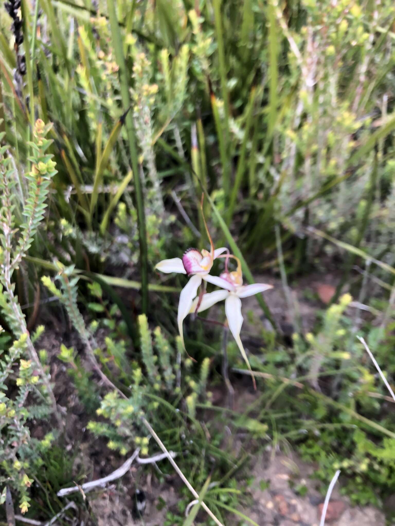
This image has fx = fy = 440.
Input: Order the cream orchid petal at pixel <236, 325> and the narrow green leaf at pixel <242, 157> by distance to the camera: which is closest?
Output: The cream orchid petal, it seems.
Input: Tell me if the dry white stick at pixel <116, 472> is nearer to the camera than 20 centimeters. Reply YES or NO.
Output: NO
Input: Range to the green grass blade at pixel <105, 278>? Measure in centimeters.
Output: It's about 34.8 centimeters away.
